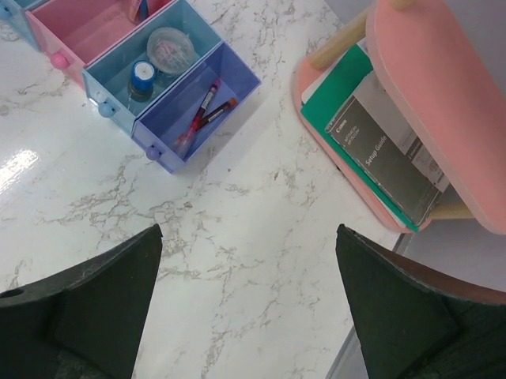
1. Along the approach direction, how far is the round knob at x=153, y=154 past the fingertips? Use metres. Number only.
0.203
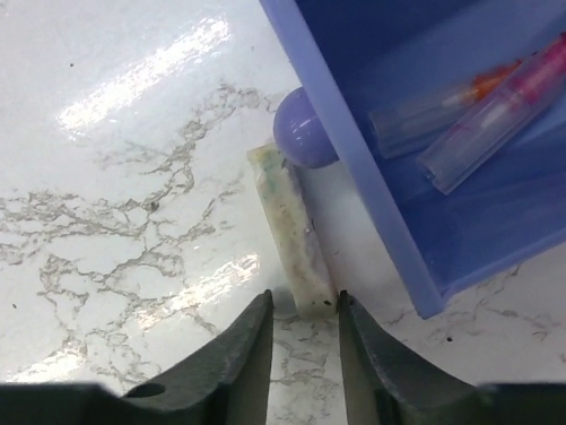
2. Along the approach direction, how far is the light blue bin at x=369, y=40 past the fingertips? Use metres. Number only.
0.051
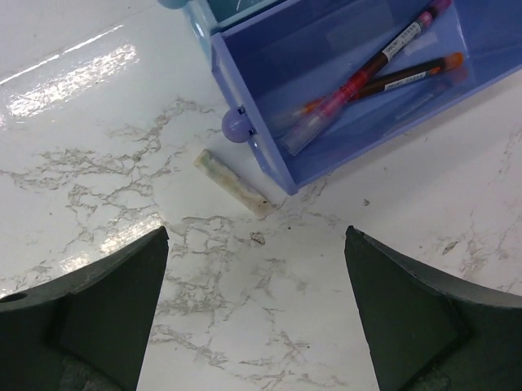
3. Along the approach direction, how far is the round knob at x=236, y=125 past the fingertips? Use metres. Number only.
0.055
